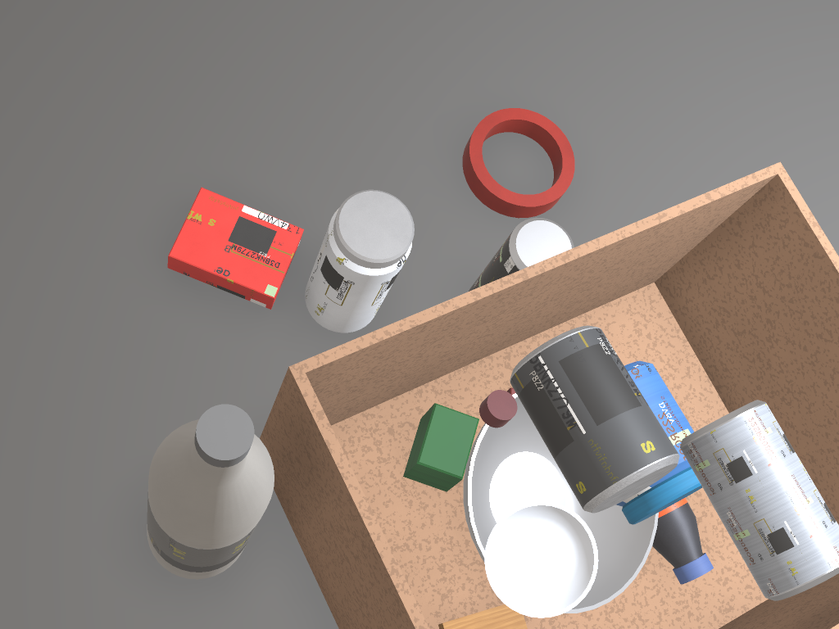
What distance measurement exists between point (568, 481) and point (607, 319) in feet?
0.890

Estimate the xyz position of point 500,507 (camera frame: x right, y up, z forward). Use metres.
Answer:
(0.064, -0.153, 0.888)

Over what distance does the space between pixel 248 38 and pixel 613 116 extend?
13.82 inches

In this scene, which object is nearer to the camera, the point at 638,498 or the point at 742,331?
the point at 638,498

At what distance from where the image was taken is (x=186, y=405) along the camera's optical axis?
0.888 metres

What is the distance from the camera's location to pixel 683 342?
100.7cm

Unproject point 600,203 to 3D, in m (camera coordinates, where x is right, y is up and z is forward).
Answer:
(0.168, 0.103, 1.041)

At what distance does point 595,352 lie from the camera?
2.479 feet

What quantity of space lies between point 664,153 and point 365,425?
40.5 cm

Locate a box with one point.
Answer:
[234,248]

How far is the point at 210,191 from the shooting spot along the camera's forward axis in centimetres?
92.6

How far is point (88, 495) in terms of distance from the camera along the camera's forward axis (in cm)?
84.8

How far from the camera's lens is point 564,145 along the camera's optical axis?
3.362 ft

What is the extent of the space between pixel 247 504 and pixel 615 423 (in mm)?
244

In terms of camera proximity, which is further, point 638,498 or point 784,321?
point 784,321

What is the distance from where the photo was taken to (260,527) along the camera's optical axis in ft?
2.850

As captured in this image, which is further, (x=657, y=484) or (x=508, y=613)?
(x=508, y=613)

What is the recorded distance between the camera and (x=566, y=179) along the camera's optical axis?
39.86 inches
